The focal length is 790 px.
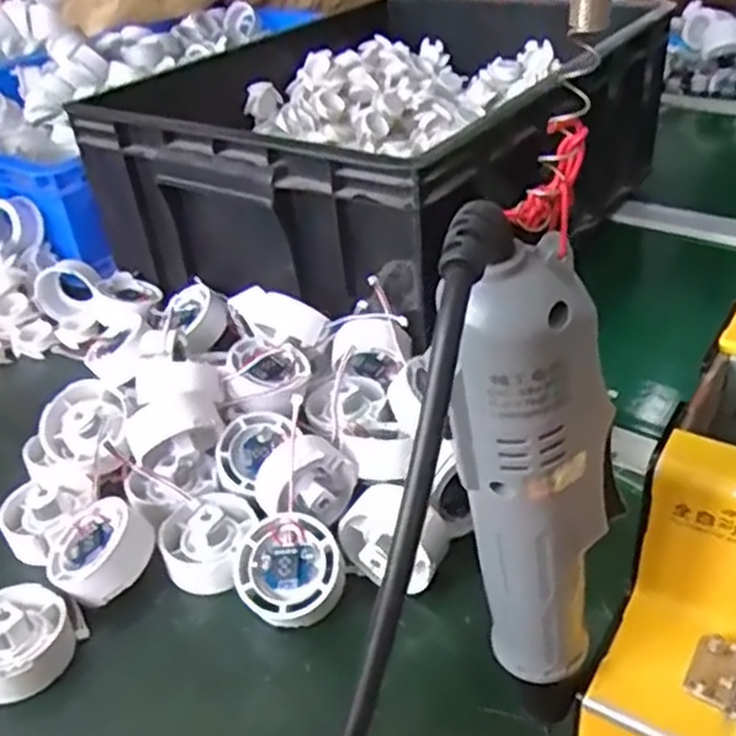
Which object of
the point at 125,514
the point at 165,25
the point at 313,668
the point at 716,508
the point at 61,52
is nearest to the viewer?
the point at 716,508

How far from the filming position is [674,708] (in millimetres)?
274

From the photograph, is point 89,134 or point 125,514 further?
point 89,134

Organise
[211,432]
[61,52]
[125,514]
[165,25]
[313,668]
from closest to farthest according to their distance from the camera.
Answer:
[313,668] < [125,514] < [211,432] < [61,52] < [165,25]

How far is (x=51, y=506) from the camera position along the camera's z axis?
469 mm

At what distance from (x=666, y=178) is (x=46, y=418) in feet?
3.16

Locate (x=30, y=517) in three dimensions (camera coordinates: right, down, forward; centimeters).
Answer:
(-20.0, 8.8, 46.9)

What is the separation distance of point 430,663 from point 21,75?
82.6 centimetres

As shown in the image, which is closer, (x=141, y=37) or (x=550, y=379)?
(x=550, y=379)

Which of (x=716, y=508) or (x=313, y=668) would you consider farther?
(x=313, y=668)

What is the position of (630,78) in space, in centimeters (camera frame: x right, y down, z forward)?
(23.6, -26.0, 70.9)

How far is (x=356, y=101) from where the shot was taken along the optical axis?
0.77 metres

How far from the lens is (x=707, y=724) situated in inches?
10.53

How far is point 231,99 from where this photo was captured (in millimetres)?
732

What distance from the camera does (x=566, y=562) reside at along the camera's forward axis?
242 millimetres

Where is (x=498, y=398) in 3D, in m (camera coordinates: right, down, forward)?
(0.032, 0.008, 0.194)

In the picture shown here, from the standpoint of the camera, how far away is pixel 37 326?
26.50 inches

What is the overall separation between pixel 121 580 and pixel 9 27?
2.964 ft

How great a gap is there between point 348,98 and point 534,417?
641mm

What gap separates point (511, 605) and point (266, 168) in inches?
14.32

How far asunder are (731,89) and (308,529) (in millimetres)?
853

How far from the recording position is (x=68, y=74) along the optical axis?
891 millimetres

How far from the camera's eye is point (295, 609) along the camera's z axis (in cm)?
40.1
